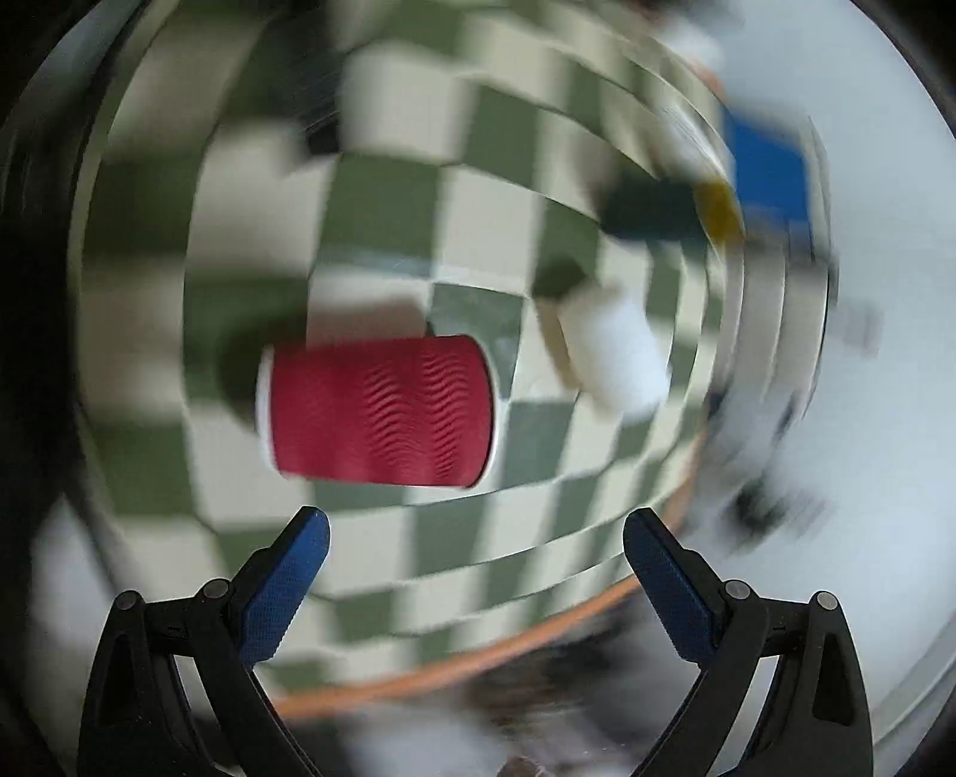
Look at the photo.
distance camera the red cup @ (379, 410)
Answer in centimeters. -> 16 centimeters
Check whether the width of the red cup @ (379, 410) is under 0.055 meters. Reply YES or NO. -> NO
